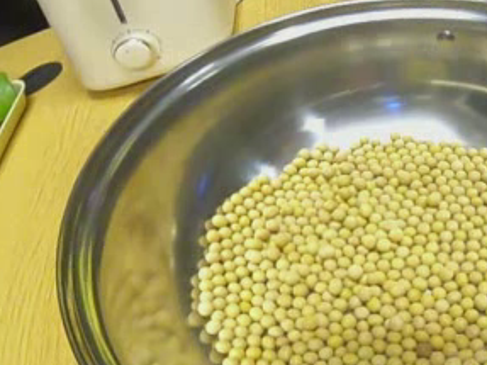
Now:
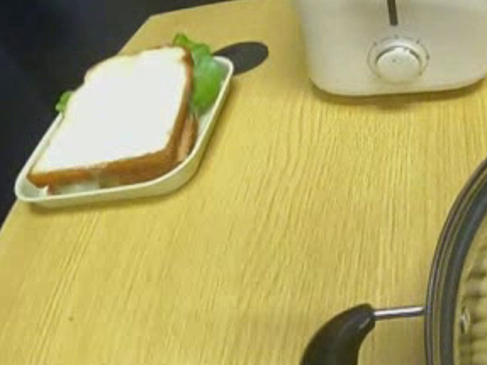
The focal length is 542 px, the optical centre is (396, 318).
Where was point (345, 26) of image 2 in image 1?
[87, 32]
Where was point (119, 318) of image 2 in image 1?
out of view
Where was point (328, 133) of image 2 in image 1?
[93, 123]
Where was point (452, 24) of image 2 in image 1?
[178, 11]
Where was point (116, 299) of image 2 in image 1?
out of view
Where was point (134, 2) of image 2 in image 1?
out of view
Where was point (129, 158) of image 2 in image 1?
out of view
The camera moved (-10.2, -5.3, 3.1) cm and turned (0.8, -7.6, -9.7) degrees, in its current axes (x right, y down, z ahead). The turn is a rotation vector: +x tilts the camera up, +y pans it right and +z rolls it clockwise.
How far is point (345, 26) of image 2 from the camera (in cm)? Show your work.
Same point in image 1: (87, 32)
Lens distortion: too large to triangulate
Estimated depth ~ 27.0 cm
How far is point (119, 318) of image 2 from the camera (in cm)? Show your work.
Same point in image 1: out of view, so can't triangulate
Estimated depth ~ 25.1 cm
